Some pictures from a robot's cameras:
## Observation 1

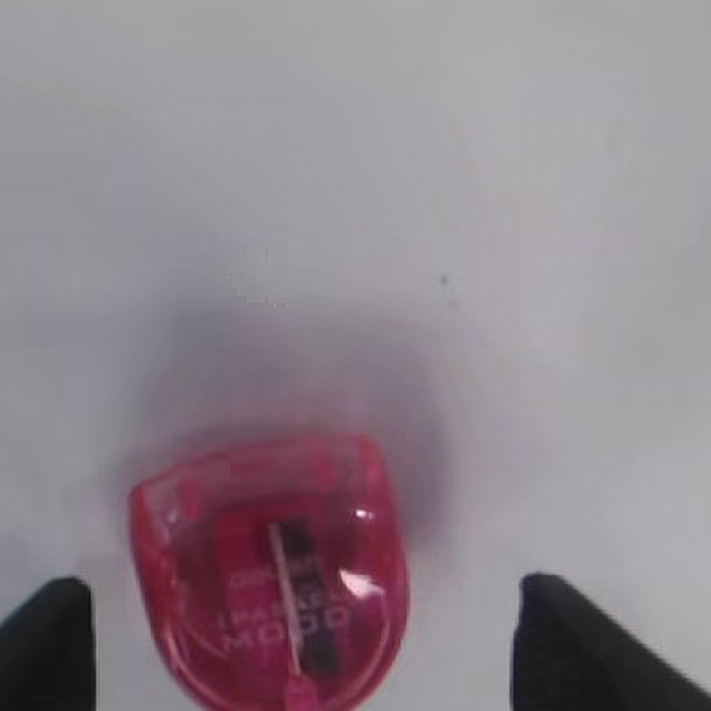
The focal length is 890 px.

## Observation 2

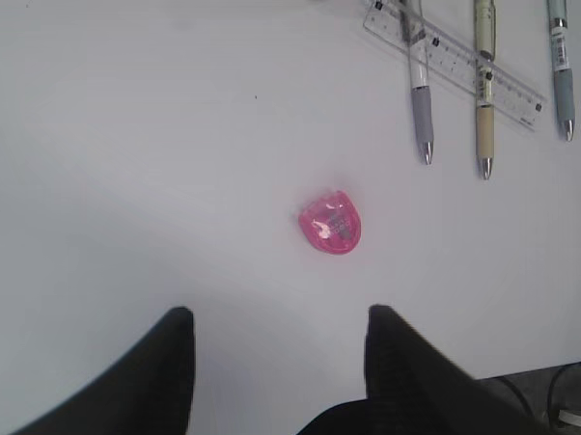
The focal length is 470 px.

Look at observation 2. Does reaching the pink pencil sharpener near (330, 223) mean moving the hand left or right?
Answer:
right
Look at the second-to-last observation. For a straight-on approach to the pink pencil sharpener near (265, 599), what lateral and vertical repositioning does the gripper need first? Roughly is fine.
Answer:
6 millimetres to the left, 6 millimetres up
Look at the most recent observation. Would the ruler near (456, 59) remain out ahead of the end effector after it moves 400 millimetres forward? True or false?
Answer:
false
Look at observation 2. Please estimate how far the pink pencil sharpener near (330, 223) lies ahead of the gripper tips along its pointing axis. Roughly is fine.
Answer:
195 millimetres
